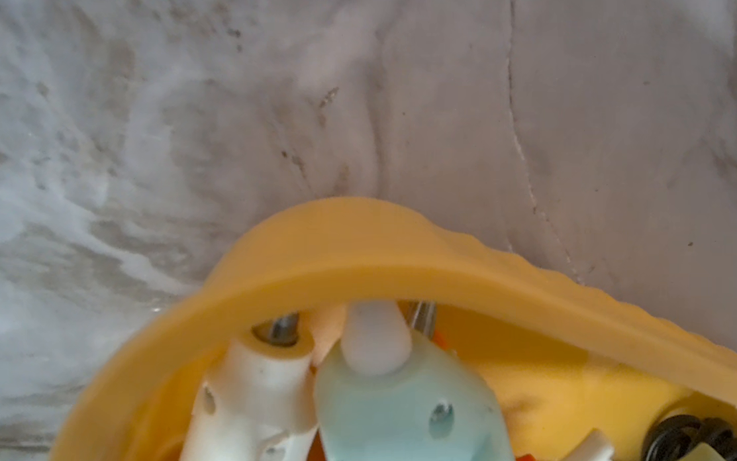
the spot at pixel 454,193 z distance from camera: 0.12 m
direct distance the spot at pixel 150,187–the spot at pixel 20,26: 0.04 m
depth to the spot at pixel 150,187: 0.11 m
the spot at pixel 39,167 z-depth: 0.11 m
the spot at pixel 106,193 distance from viewpoint: 0.11 m
the spot at pixel 487,69 observed depth: 0.11 m
the spot at pixel 20,26 depth (from camera): 0.10 m
the spot at pixel 142,181 distance from lens: 0.11 m
